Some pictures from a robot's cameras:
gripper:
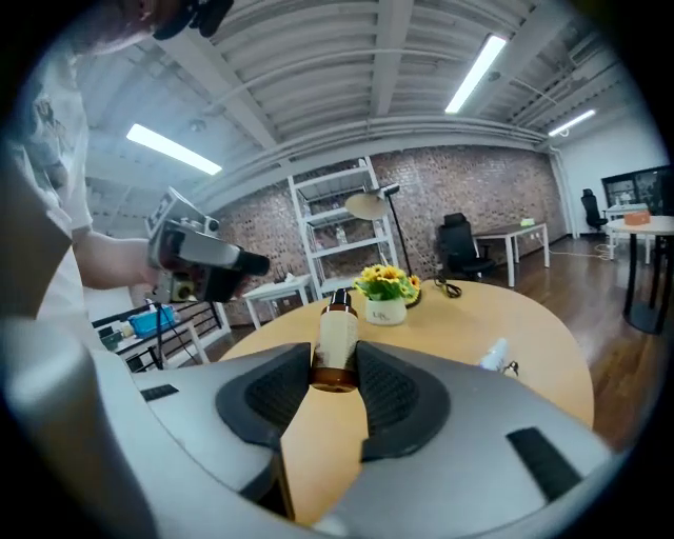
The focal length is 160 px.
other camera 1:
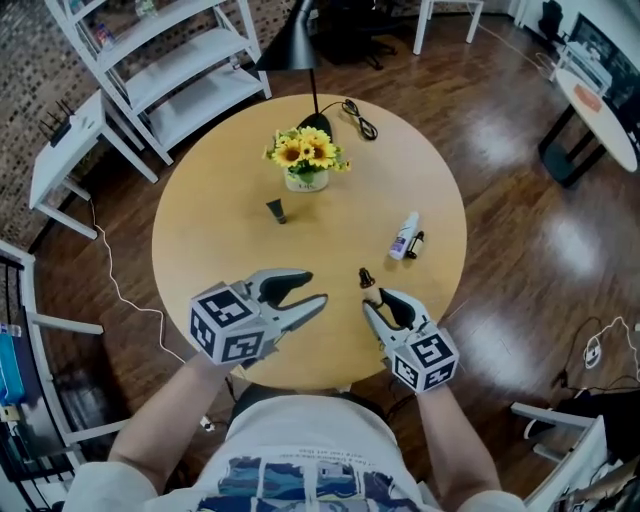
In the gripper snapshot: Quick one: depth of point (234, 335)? Around 2.5 metres.
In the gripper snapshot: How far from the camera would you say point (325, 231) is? Around 2.5 metres.
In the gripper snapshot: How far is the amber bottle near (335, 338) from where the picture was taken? Around 0.1 metres.
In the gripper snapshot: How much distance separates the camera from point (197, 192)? Around 2.1 metres.
